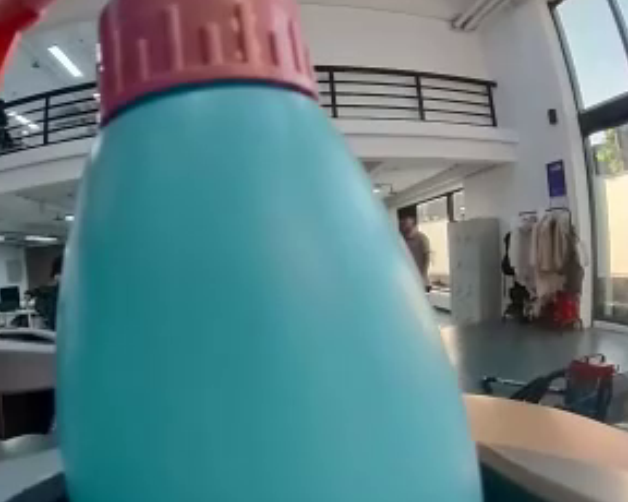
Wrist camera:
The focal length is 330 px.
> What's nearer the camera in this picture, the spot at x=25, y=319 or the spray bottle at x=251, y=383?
the spray bottle at x=251, y=383
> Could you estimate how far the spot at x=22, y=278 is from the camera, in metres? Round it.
about 7.23 metres
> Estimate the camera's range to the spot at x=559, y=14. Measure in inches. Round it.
about 126 inches
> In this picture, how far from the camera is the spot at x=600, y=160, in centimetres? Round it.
about 310 centimetres
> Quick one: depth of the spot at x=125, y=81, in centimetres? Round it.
about 9 centimetres
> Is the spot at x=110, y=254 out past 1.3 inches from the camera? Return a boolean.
true
